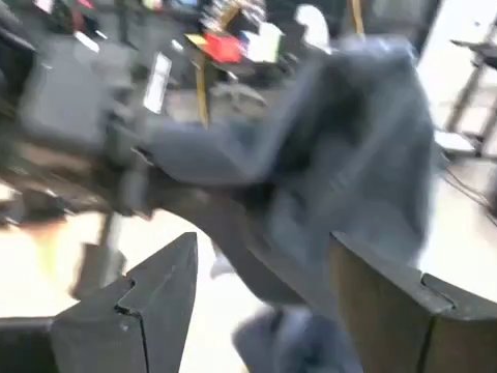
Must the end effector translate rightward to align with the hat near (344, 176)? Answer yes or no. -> Yes.
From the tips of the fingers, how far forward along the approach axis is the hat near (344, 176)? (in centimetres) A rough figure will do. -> Roughly 9 cm.
